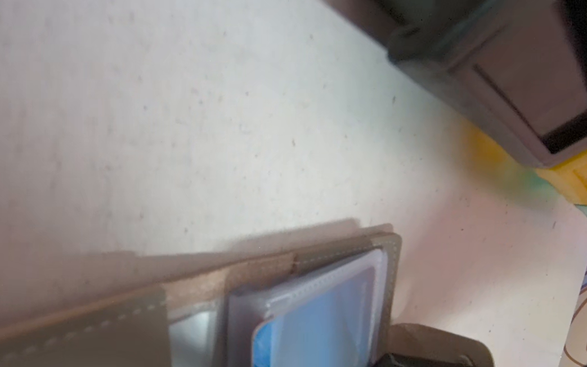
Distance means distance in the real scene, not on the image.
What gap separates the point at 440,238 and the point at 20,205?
0.552 ft

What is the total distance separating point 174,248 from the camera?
0.077m

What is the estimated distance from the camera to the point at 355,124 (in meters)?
0.113

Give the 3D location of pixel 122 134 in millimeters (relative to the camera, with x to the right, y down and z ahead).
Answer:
(-30, -8, 64)

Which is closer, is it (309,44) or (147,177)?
(147,177)

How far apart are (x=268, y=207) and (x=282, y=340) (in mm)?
31

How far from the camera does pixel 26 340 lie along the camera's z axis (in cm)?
5.6

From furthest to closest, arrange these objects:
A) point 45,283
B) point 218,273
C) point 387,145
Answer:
1. point 387,145
2. point 218,273
3. point 45,283

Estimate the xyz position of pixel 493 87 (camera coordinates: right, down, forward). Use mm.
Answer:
(47, -20, 101)

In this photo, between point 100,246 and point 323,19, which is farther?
point 323,19

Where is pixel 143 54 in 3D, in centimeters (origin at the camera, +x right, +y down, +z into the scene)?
(-2.6, -2.0, 6.5)

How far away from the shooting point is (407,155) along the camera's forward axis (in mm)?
142

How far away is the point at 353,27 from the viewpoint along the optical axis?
105mm

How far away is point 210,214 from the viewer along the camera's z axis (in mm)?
82

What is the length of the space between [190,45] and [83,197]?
32mm

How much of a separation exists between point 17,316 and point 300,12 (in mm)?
81

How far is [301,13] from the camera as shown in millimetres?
91

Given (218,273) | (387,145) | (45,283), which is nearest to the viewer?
(45,283)

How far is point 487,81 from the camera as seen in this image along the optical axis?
97 mm

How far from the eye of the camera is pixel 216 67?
76mm

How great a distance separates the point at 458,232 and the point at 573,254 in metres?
0.389

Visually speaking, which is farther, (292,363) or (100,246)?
(292,363)

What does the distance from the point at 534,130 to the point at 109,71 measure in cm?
12.9
